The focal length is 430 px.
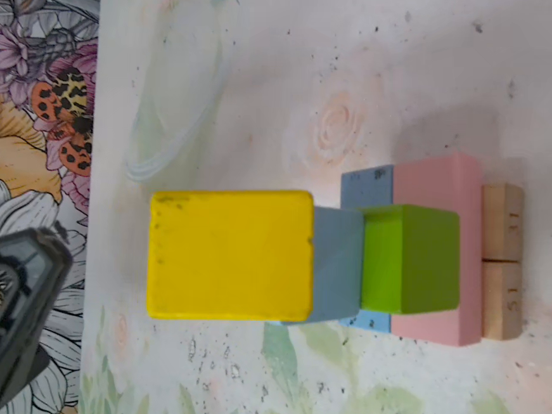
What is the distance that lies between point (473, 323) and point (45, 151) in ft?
2.27

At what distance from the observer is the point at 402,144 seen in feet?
0.63

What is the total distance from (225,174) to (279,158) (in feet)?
0.23

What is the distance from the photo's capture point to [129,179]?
0.52m

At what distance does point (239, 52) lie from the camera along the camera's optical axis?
328 mm

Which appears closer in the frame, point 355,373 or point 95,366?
point 355,373

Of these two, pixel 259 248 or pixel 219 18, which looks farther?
pixel 219 18

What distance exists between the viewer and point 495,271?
134 millimetres

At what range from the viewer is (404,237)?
4.52 inches

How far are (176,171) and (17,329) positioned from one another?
25.8cm

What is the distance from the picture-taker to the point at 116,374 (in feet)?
1.67

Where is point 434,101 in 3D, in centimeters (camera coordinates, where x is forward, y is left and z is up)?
(17.8, -6.9, 4.2)

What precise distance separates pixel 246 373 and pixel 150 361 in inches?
6.88

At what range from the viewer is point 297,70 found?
0.27m

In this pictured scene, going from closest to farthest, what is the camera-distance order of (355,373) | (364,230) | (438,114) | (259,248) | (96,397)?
1. (259,248)
2. (364,230)
3. (438,114)
4. (355,373)
5. (96,397)

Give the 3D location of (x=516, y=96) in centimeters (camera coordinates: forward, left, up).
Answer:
(14.7, -8.9, 3.8)

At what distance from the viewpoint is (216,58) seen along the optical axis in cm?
36.0

